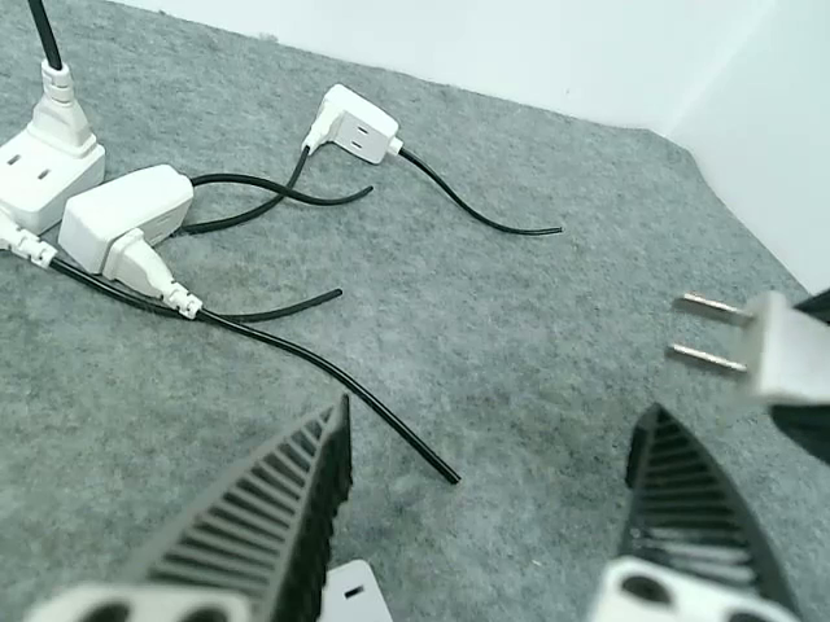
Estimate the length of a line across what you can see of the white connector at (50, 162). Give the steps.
True span ~ 5.3 cm
Edges: (20, 224), (79, 106)
Apparent span = sqrt((79 - 20)**2 + (224 - 106)**2) = 132 px
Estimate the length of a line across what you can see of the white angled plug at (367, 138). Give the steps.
True span ~ 5.5 cm
Edges: (318, 115), (397, 152)
Apparent span = sqrt((397 - 318)**2 + (152 - 115)**2) = 87 px
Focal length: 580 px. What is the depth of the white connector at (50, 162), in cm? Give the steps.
Distance = focal length * true span / apparent span = 580 * 5.3 / 132 = 23.3 cm
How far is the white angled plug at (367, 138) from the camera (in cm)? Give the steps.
Distance = focal length * true span / apparent span = 580 * 5.5 / 87 = 36.7 cm
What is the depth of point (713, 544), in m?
0.08
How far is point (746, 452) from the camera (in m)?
0.36
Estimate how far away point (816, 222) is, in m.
0.58
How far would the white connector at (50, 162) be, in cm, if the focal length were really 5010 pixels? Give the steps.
Distance = focal length * true span / apparent span = 5010 * 5.3 / 132 = 201.2 cm
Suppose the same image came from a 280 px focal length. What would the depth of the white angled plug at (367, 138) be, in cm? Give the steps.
Distance = focal length * true span / apparent span = 280 * 5.5 / 87 = 17.7 cm
